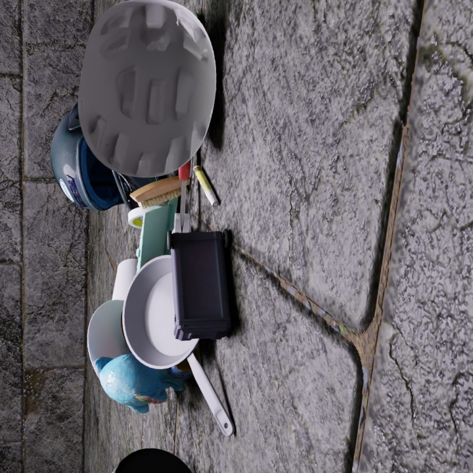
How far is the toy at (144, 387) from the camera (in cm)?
115.2
